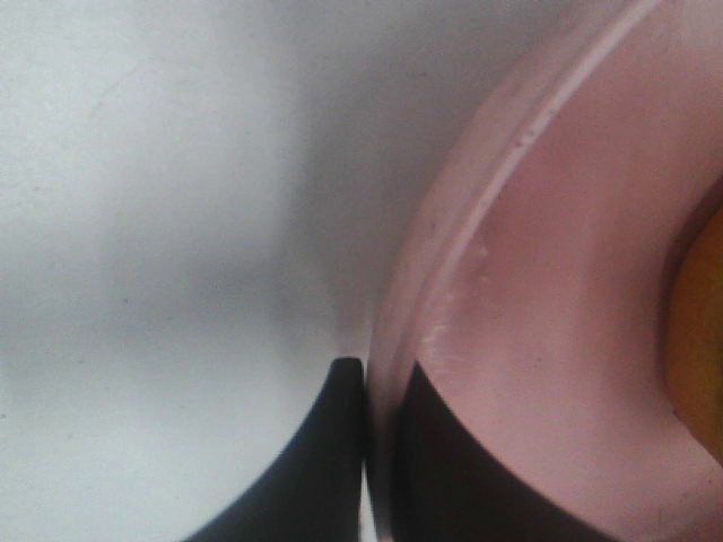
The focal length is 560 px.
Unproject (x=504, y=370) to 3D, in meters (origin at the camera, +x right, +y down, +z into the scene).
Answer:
(0.033, 0.028, 0.132)

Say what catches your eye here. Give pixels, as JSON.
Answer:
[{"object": "pink plate", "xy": [543, 294]}, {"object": "burger", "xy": [703, 326]}]

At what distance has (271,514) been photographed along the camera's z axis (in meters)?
0.06

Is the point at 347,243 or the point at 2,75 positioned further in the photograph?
the point at 347,243

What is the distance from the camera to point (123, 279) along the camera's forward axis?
12.7 centimetres

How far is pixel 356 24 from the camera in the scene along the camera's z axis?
4.70 inches

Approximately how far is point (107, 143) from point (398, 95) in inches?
2.45

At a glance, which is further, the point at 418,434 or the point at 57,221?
the point at 57,221

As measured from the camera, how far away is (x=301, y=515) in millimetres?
63

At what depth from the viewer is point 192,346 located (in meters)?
0.14

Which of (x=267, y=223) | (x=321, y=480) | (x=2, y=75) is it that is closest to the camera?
(x=321, y=480)

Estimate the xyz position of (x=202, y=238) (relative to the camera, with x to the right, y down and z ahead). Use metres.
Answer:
(-0.036, -0.003, 0.128)

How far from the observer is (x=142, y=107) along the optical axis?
0.12 m

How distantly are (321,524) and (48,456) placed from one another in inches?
4.14

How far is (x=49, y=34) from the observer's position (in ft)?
0.35

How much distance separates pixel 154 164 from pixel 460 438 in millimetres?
82

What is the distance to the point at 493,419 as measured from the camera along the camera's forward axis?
13.6 cm

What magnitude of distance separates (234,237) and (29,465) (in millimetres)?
75
